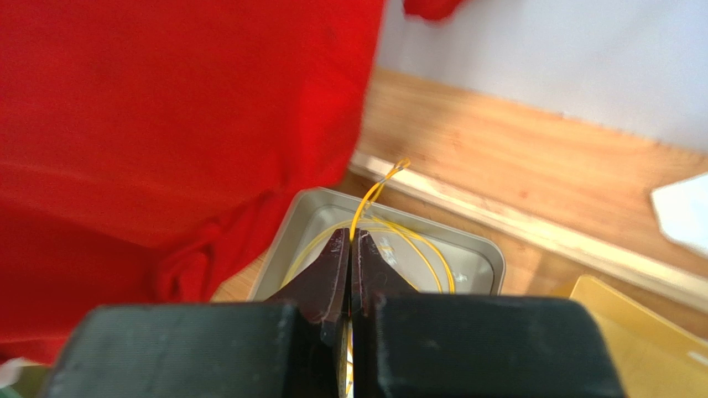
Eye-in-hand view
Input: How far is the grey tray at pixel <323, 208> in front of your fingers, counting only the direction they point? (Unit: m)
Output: Something like 0.139 metres.
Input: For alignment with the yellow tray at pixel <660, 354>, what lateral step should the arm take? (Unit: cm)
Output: For the yellow tray at pixel <660, 354>: 24.2 centimetres to the right.
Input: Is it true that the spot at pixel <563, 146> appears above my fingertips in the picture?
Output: Yes.
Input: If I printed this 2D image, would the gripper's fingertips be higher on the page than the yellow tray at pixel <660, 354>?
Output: Yes.
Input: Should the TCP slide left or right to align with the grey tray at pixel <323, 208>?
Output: That's left.
